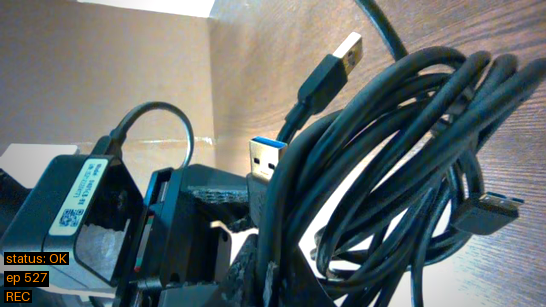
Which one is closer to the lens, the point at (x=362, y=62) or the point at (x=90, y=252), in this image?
point at (x=90, y=252)
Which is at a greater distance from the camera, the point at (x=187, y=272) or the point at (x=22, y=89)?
point at (x=22, y=89)
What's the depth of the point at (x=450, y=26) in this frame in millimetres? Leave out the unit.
200
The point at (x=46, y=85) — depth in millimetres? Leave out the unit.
766
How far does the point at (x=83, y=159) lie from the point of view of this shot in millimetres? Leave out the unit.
111
